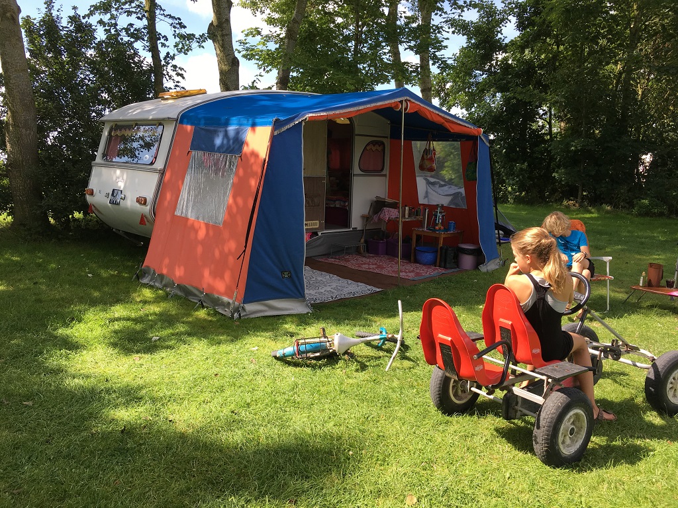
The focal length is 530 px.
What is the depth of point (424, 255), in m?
8.242
